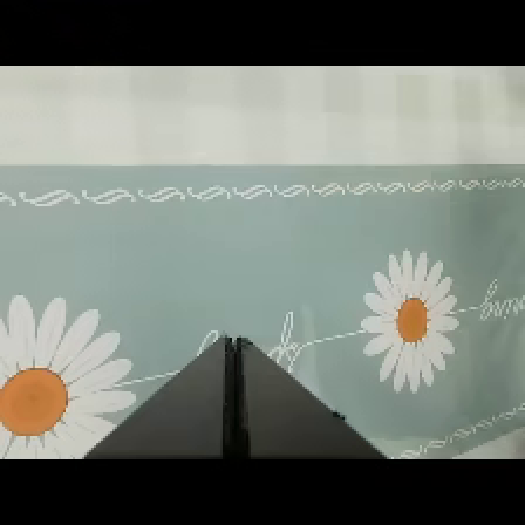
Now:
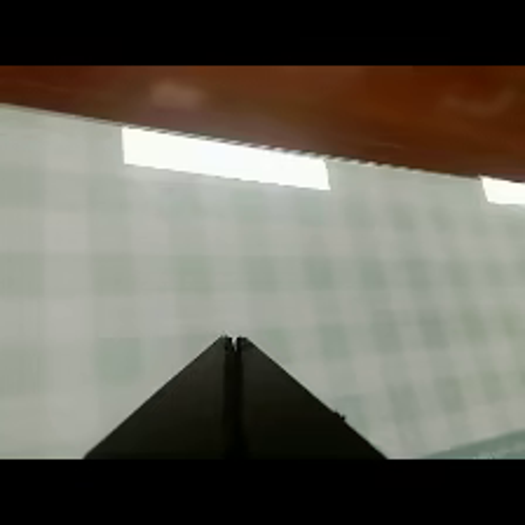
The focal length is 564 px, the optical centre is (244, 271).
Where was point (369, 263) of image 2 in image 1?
out of view
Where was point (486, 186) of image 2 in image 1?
out of view
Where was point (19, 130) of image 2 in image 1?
out of view
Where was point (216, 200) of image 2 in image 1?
out of view
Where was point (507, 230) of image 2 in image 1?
out of view
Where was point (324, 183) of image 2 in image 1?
out of view
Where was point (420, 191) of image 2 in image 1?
out of view
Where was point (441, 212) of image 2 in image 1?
out of view
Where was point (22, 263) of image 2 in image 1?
out of view
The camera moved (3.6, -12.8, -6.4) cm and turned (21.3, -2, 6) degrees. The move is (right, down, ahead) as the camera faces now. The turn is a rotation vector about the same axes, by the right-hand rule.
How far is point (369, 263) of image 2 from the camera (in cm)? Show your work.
Same point in image 1: out of view, so can't triangulate
Estimated depth ≈ 64.7 cm
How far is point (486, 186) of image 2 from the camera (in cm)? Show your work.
Same point in image 1: out of view, so can't triangulate
Estimated depth ≈ 82.8 cm
